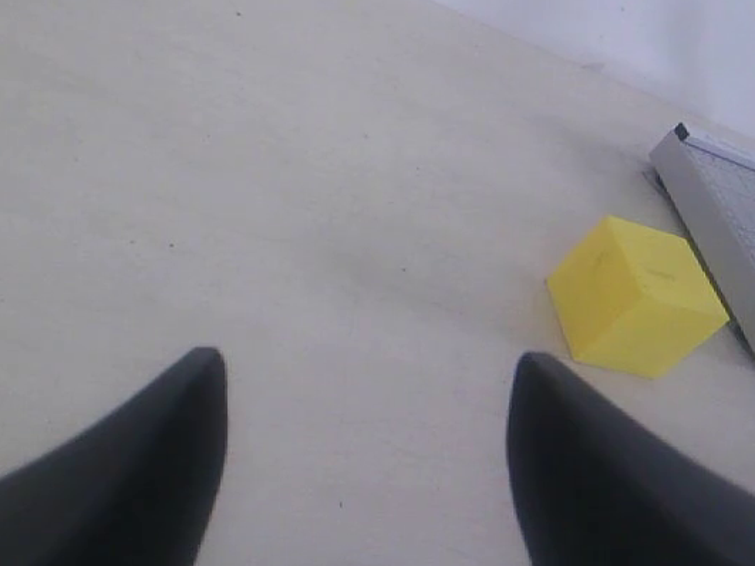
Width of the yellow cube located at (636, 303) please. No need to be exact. 9 cm
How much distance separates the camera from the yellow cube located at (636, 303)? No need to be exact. 35 cm
